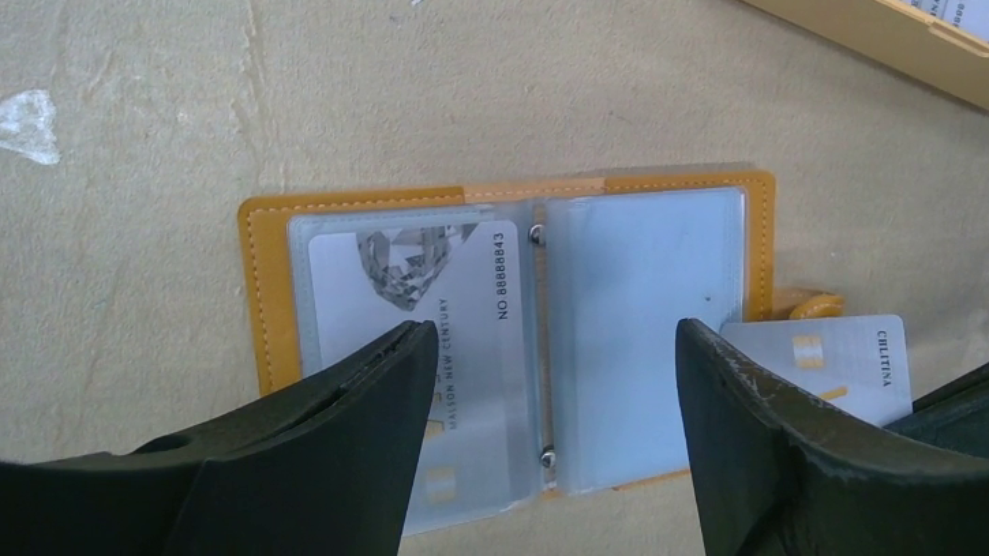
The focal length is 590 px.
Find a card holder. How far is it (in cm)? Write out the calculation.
Location: (557, 270)
Endpoints: (506, 186), (524, 501)
Span in the image = sqrt((524 - 506)^2 + (501 - 186)^2) = 316 px
Physical span: about 9.5 cm
Distance from the camera = focal length * physical span / span in the image = 590 * 9.5 / 316 = 17.7 cm
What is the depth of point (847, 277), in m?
0.215
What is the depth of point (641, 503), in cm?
20.4
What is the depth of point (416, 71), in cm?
16.2
